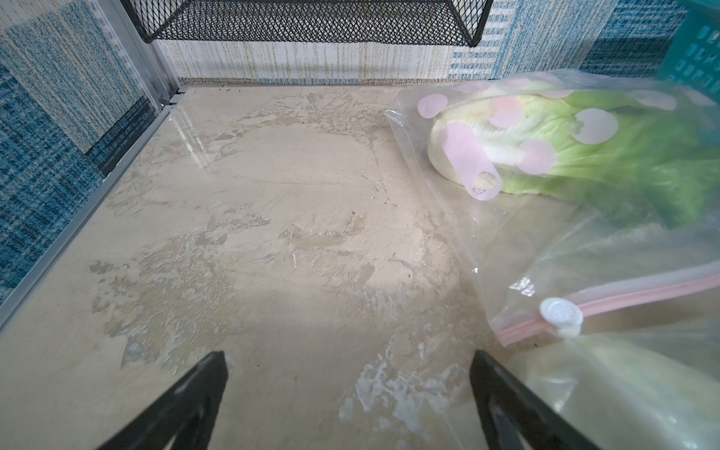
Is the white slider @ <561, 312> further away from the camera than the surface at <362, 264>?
Nope.
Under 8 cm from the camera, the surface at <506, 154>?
Nope.
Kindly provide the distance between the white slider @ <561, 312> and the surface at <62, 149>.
45.8 cm.
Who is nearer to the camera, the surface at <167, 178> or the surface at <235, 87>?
The surface at <167, 178>.
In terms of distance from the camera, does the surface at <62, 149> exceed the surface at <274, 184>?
Yep.
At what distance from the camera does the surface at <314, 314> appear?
16.4 cm.
